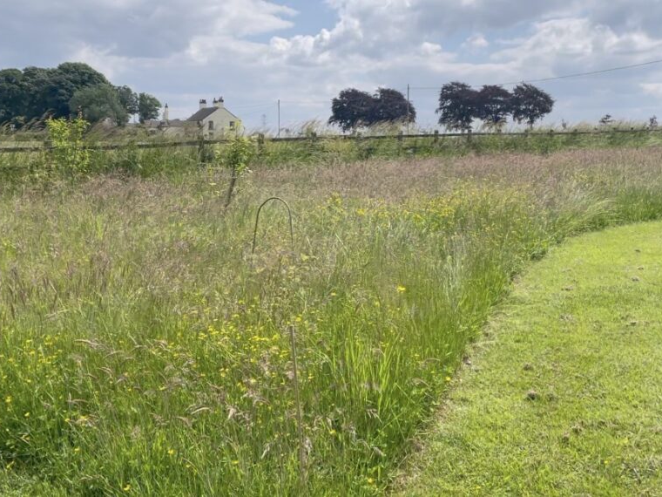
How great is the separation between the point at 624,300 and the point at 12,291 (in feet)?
15.8

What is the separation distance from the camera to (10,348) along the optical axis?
322cm

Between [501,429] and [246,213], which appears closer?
[501,429]

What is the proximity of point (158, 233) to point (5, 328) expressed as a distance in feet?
6.92

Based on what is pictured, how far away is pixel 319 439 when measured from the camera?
8.44 feet

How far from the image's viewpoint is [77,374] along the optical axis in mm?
2996

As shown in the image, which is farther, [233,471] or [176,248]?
[176,248]

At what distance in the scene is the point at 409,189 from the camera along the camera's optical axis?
27.7 feet

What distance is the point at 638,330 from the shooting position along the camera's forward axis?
14.5ft

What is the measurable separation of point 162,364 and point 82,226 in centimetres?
331

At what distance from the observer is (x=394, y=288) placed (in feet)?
13.5

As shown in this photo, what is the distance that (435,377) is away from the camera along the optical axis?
3439 millimetres

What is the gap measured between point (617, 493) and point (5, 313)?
3407 millimetres

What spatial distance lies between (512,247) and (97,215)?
14.9 ft

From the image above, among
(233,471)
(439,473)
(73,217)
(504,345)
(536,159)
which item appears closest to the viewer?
(233,471)

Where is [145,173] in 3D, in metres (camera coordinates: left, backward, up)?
(3.73, -11.64, 1.52)

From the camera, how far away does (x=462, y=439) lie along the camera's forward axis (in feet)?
9.86

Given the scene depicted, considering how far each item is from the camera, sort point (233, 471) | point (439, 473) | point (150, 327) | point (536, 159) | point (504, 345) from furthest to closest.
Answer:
1. point (536, 159)
2. point (504, 345)
3. point (150, 327)
4. point (439, 473)
5. point (233, 471)

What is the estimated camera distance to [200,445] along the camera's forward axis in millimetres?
2470

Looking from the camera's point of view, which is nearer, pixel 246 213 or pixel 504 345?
pixel 504 345

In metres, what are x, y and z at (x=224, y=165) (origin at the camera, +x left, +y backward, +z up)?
(1.85, -10.02, 1.44)

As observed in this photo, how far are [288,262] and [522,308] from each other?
2133mm

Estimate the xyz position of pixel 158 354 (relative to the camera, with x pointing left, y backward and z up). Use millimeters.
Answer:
(897, -3012, -551)
